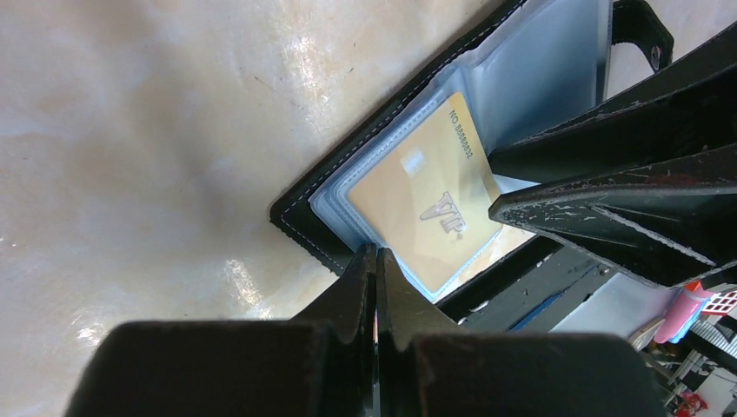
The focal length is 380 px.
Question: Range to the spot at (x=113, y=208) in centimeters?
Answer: The camera is 9.6 cm from the spot at (x=113, y=208).

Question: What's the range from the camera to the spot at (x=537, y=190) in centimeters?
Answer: 14.4 cm from the camera.

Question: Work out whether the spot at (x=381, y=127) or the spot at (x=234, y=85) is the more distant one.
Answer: the spot at (x=381, y=127)

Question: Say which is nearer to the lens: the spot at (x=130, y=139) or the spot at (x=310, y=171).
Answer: The nearer one is the spot at (x=130, y=139).

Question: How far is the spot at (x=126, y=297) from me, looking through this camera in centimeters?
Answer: It's roughly 10.9 cm from the lens.

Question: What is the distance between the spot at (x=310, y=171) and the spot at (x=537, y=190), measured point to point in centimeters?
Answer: Roughly 8.6 cm.

